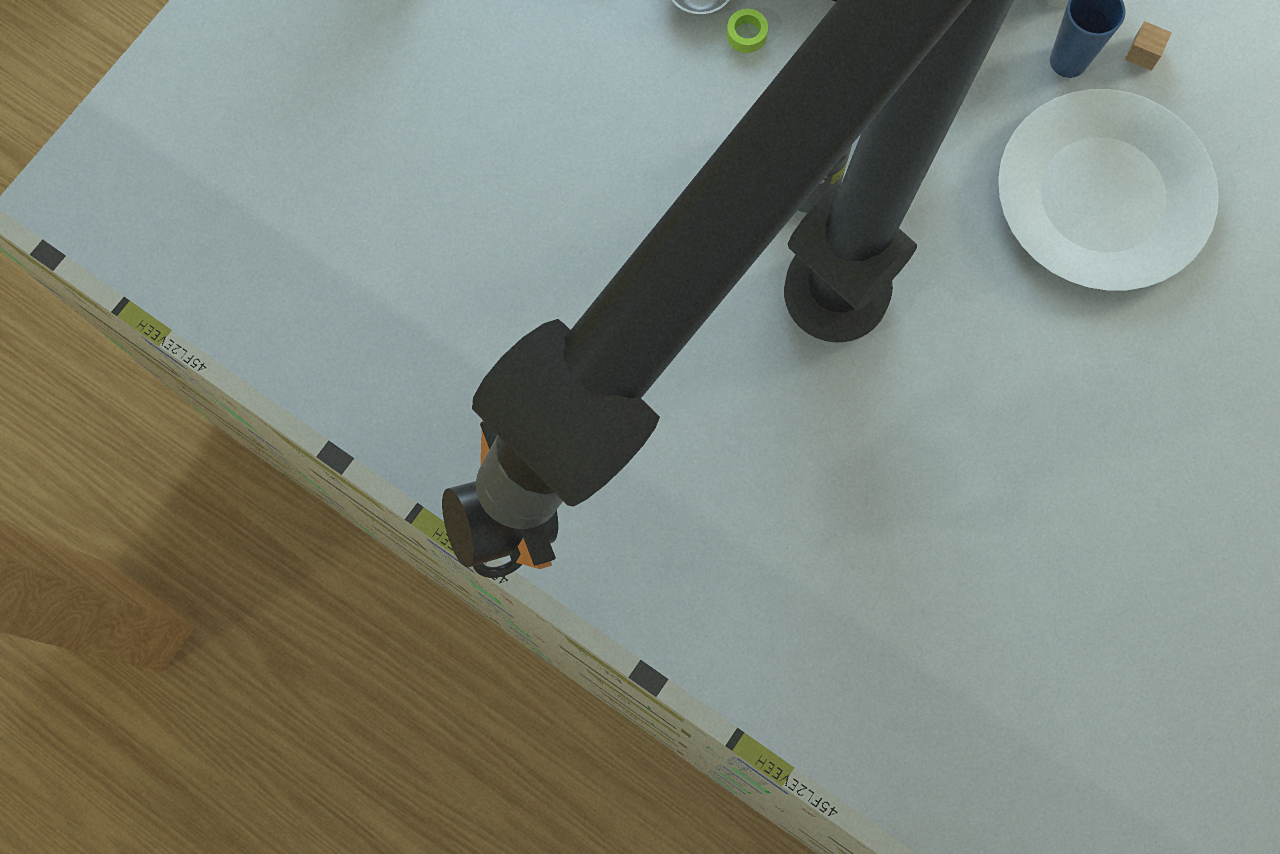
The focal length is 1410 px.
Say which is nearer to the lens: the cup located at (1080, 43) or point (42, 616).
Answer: The cup located at (1080, 43).
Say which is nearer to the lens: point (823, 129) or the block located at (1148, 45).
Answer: Point (823, 129).
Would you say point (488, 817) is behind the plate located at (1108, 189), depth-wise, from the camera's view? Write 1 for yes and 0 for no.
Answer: 1
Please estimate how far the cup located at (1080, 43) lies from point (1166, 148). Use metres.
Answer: Approximately 0.17 m.
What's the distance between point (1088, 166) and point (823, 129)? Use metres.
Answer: Approximately 0.84 m.
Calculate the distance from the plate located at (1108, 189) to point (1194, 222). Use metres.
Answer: Approximately 0.10 m.
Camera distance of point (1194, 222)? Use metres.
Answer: Approximately 1.64 m.
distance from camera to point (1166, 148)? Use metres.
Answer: Approximately 1.67 m.
